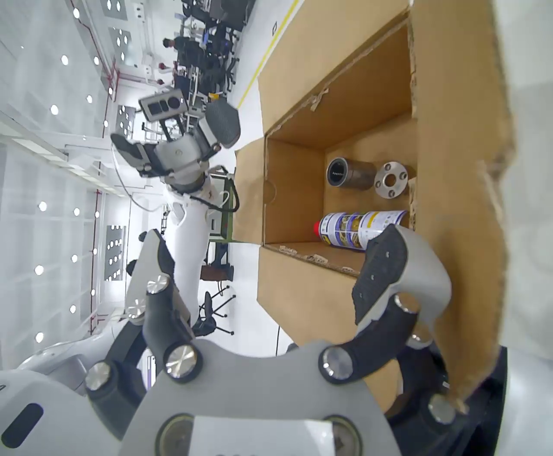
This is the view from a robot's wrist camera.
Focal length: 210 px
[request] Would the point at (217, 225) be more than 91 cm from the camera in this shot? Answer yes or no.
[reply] Yes
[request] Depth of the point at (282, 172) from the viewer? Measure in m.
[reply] 0.448 m
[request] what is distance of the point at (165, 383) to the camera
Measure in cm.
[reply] 5.7 cm
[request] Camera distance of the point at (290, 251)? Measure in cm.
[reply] 34.5 cm
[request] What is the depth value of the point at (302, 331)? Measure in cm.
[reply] 28.2 cm
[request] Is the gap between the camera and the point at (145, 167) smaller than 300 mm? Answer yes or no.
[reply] Yes
